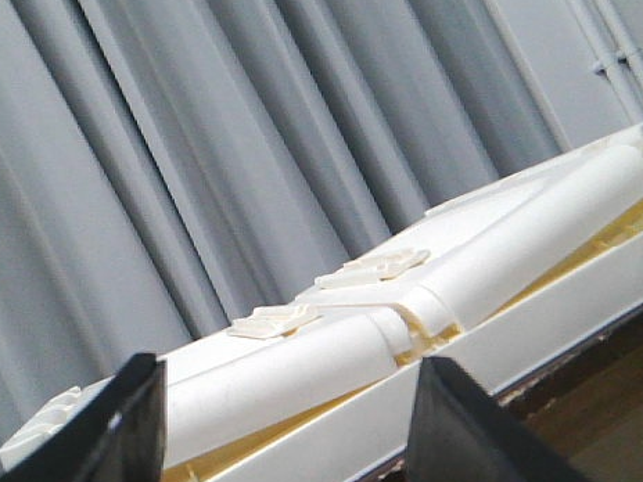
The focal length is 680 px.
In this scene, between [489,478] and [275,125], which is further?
[275,125]

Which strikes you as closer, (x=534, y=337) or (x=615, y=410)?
(x=534, y=337)

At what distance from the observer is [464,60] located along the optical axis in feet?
3.201

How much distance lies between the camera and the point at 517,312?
0.982 ft

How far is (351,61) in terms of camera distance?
2.924 feet

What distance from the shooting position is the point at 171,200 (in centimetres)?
78.3

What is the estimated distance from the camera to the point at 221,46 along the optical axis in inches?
31.72

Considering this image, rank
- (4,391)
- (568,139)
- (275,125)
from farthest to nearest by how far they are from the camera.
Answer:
(568,139) > (275,125) > (4,391)

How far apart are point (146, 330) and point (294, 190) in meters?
0.236

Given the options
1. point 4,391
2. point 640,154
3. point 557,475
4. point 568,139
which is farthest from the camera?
point 568,139

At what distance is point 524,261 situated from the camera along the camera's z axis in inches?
12.01

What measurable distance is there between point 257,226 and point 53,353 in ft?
0.888

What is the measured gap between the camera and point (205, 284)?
0.785 m

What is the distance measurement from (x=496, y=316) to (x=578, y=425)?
14.0 cm

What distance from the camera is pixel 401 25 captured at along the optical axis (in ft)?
3.029

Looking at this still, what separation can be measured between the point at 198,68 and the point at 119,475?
76.7 cm

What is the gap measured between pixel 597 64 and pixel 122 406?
3.423ft

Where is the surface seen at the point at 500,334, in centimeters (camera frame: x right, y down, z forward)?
(7.5, 3.9, 29.6)

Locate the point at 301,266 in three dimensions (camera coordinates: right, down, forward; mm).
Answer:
(-25, 31, 831)

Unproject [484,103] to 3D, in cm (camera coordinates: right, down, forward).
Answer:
(23.3, -19.8, 98.4)

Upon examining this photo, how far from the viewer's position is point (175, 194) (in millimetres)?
775

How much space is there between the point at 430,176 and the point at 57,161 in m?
0.491

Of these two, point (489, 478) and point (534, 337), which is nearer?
point (489, 478)
